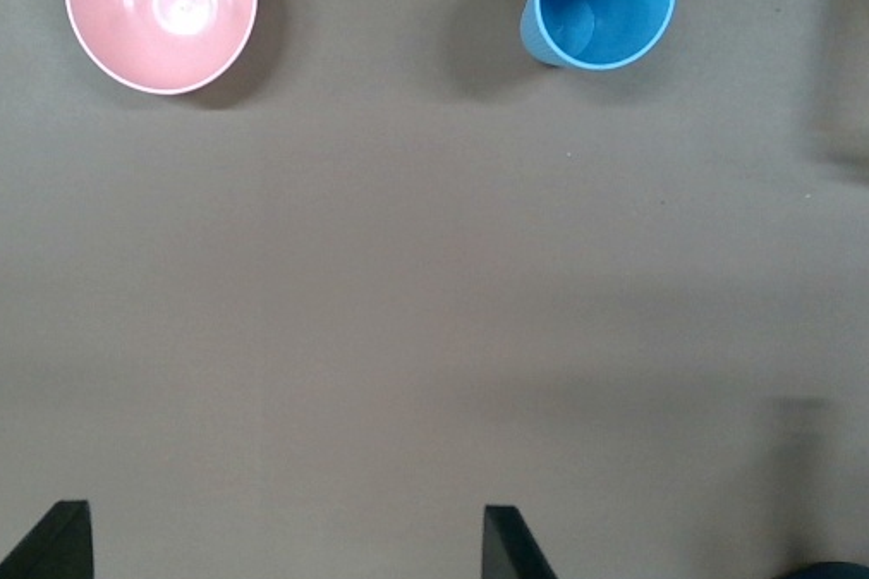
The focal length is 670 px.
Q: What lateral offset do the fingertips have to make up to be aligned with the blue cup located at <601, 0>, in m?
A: 0.20 m to the right
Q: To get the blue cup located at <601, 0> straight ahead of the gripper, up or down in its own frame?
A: up
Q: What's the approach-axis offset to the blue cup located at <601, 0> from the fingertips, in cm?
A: 33 cm
